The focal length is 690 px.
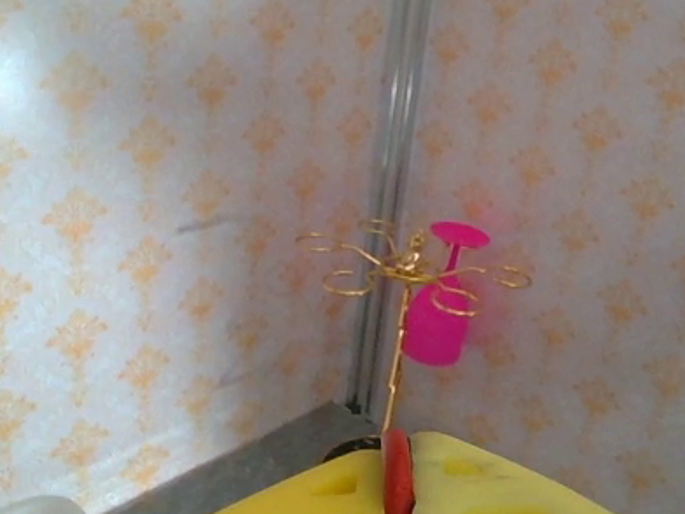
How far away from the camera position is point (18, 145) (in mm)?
590

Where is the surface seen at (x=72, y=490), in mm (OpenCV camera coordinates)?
(-280, 243, 755)

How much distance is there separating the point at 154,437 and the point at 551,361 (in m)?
0.474

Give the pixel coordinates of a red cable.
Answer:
(397,485)

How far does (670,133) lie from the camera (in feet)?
2.216

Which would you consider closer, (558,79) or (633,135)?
(633,135)

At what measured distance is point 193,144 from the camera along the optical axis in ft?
2.334

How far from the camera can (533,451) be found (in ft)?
2.865

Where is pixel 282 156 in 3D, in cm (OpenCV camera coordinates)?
(-6.9, -11.7, 80.2)

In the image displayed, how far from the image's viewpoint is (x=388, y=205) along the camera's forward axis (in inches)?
36.49

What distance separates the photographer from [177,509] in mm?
800

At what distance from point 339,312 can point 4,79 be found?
1.769 ft

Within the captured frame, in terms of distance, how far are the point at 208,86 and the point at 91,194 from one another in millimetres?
157

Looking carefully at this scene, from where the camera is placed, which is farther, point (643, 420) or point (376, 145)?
point (376, 145)

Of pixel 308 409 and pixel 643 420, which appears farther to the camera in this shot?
pixel 308 409

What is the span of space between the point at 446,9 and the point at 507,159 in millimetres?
202

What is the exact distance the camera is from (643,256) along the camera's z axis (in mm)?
722

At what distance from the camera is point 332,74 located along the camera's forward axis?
0.811 meters
